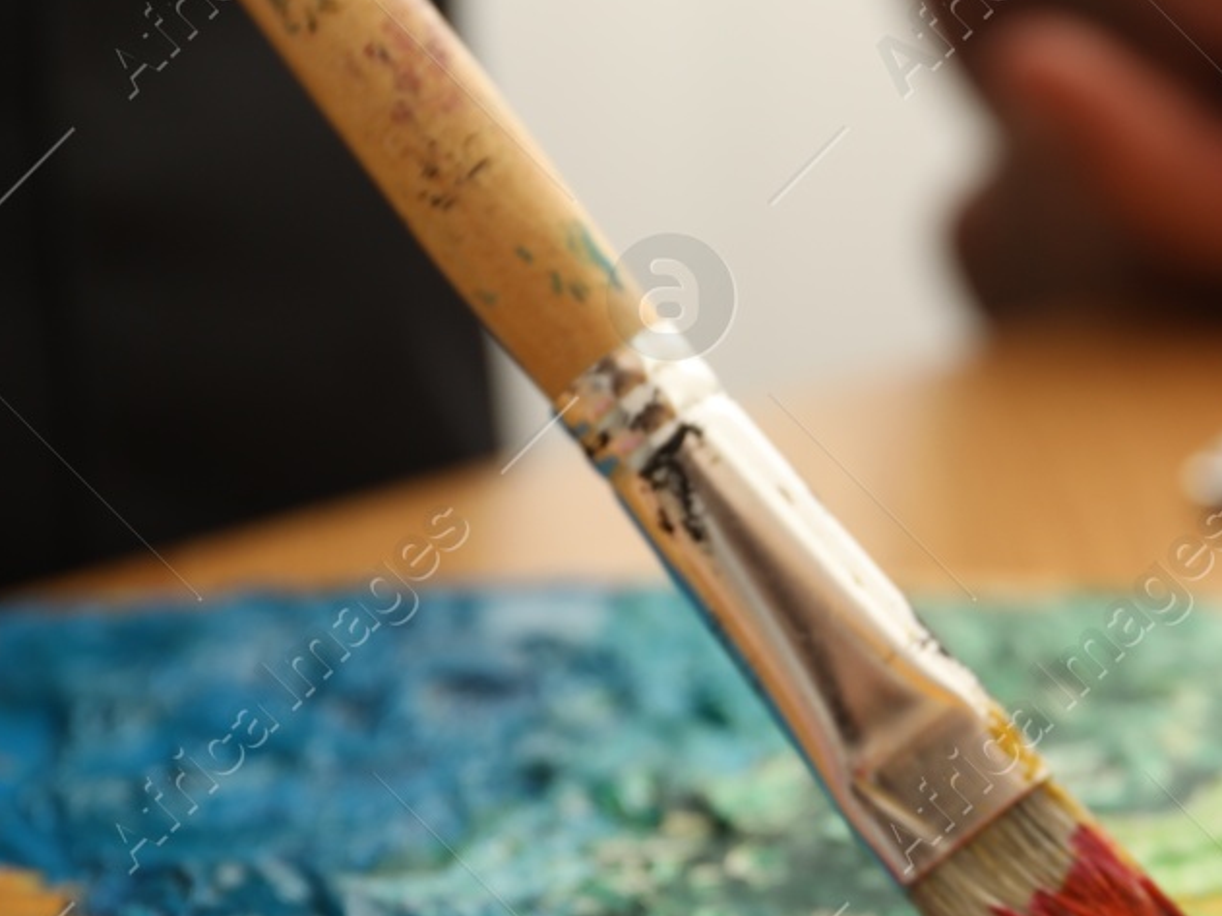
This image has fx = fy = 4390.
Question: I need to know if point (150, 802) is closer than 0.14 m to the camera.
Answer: no

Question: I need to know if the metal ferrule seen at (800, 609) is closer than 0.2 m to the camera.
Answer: no

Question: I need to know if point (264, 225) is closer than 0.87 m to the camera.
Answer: yes

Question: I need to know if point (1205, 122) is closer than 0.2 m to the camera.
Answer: no

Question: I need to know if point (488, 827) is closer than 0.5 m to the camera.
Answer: yes

